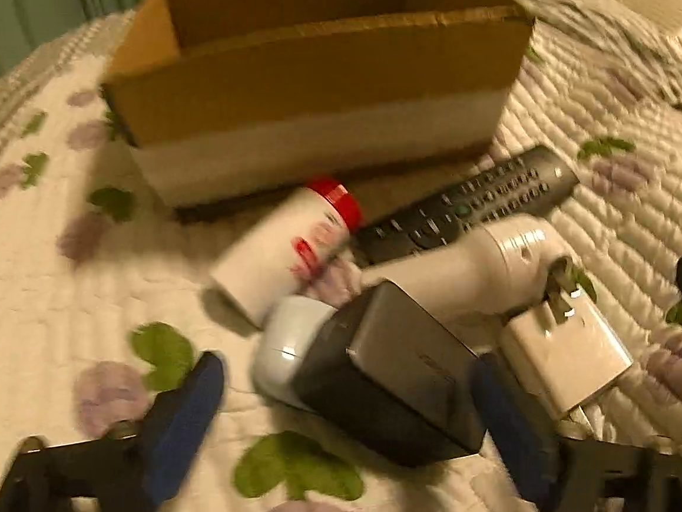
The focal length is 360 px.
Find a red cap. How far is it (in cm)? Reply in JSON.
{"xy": [328, 187], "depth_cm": 17.4}
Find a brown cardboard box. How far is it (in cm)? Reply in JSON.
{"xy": [270, 70], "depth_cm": 13.5}
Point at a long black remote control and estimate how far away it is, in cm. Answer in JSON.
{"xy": [531, 182], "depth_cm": 20.0}
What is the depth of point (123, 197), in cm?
20.0
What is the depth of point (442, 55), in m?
0.15
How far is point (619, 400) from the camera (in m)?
0.13
